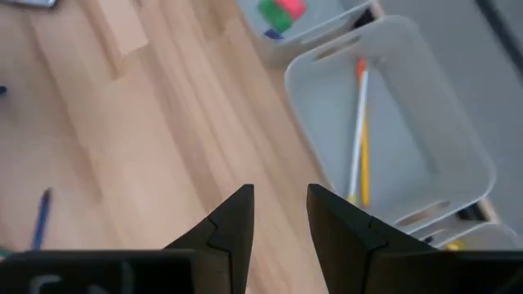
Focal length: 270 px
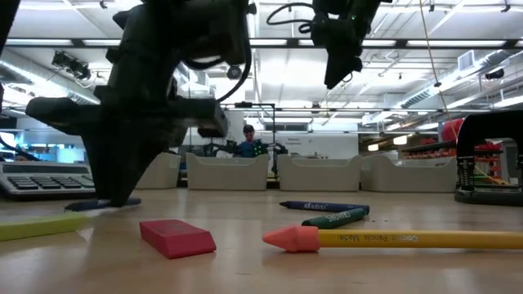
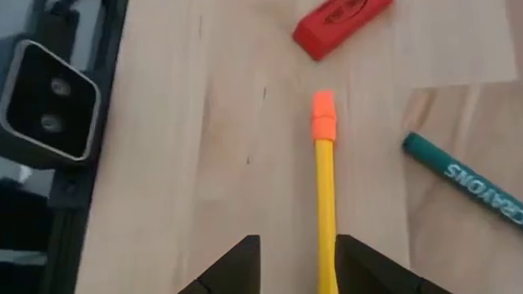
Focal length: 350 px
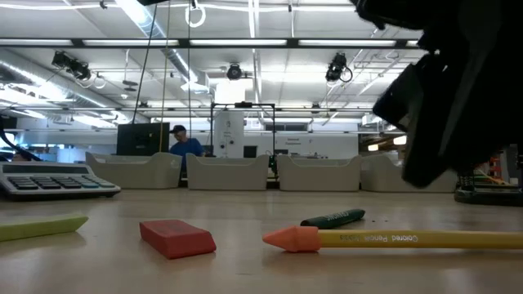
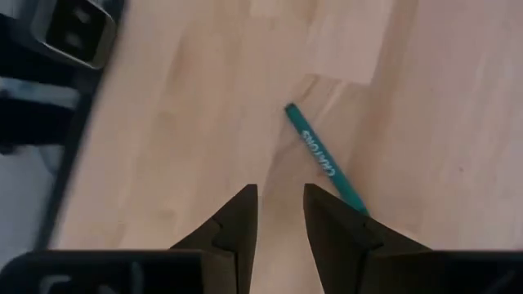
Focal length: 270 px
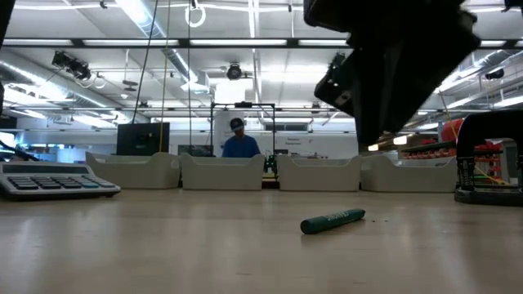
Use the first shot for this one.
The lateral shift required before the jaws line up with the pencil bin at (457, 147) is 0.191 metres to the right.
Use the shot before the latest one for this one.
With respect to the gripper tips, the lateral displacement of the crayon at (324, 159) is 0.029 metres to the right.
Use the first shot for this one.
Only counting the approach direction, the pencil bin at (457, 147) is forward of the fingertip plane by 0.156 metres.
